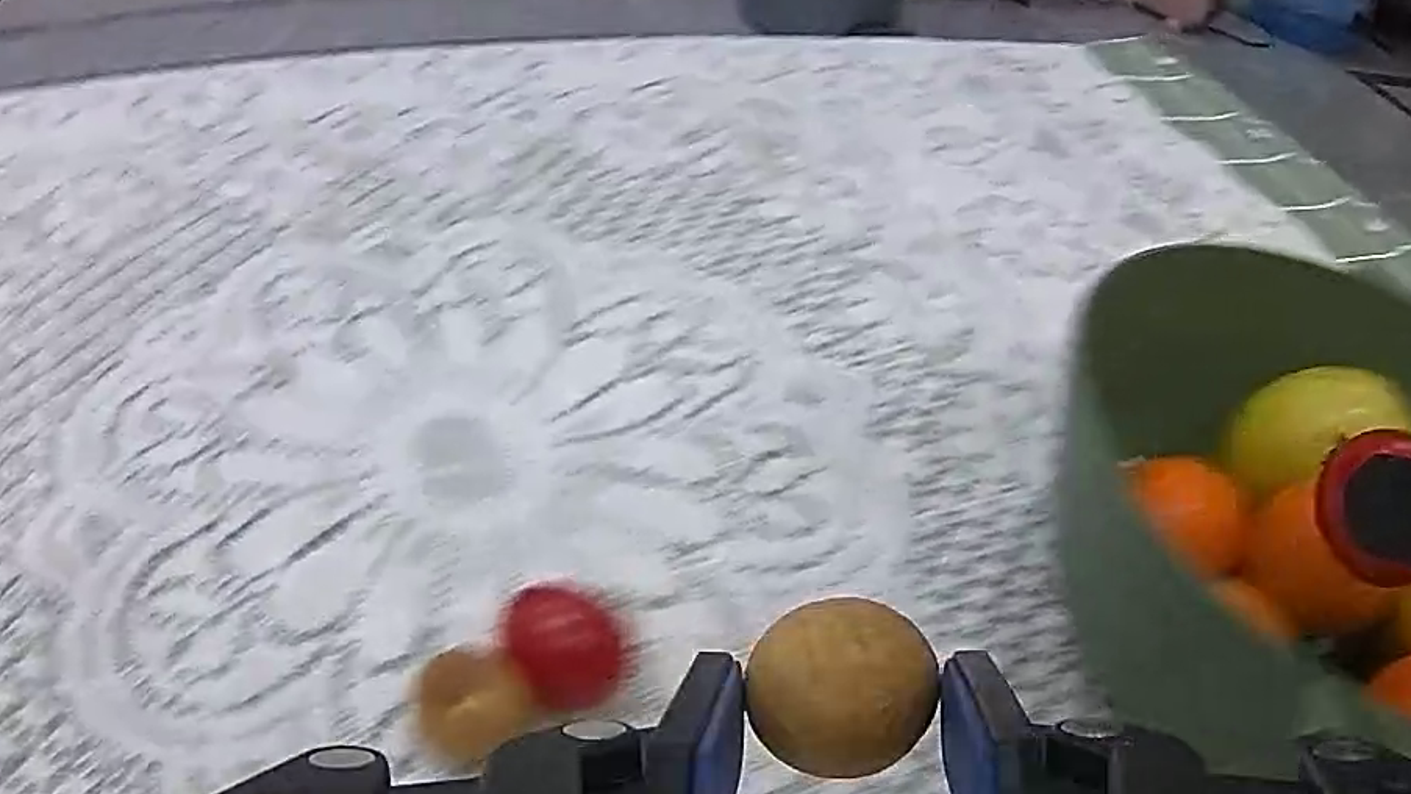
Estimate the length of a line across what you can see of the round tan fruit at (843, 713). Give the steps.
Real span ≈ 2.4 cm
Endpoints: (843, 597), (843, 779)
Span in the image = 779 − 597 = 182 px
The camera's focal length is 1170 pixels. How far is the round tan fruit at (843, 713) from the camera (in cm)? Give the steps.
Depth = focal length × real span ÷ span in the image = 1170 × 2.4 ÷ 182 = 15.4 cm
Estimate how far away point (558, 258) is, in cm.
41.5
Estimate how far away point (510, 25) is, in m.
1.58
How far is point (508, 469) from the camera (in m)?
0.33
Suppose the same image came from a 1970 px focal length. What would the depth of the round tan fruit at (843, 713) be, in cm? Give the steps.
Depth = focal length × real span ÷ span in the image = 1970 × 2.4 ÷ 182 = 26.0 cm
